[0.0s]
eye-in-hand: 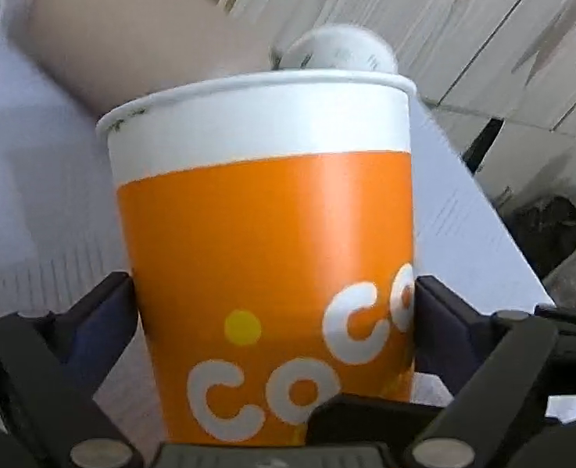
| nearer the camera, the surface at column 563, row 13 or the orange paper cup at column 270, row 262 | The orange paper cup at column 270, row 262. |
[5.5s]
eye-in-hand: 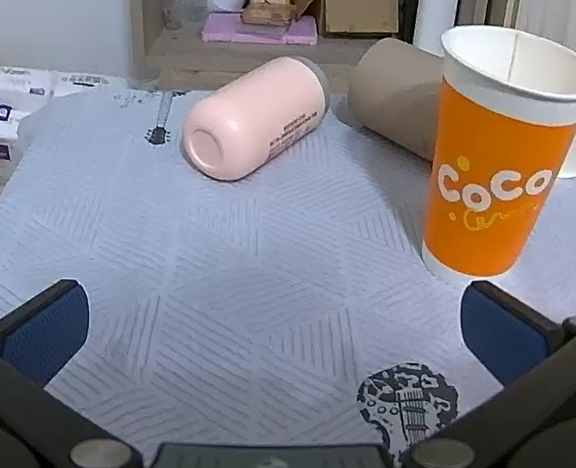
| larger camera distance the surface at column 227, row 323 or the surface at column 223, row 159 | The surface at column 223, row 159. |
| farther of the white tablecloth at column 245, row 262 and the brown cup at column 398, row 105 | The brown cup. |
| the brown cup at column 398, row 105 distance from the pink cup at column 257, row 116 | 10.8 cm. |
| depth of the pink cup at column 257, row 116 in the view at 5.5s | 37.9 cm. |
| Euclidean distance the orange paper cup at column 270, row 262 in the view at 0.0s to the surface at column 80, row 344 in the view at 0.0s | 4.1 cm. |
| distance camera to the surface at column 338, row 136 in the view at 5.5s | 45.8 cm. |
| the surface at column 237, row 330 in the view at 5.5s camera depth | 29.6 cm. |
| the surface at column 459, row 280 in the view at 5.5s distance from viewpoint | 32.8 cm. |
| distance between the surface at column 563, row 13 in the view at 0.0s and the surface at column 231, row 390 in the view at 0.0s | 83.8 cm. |
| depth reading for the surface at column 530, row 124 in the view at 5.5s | 25.0 cm. |
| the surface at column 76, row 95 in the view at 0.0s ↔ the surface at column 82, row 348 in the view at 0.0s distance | 19.6 cm. |
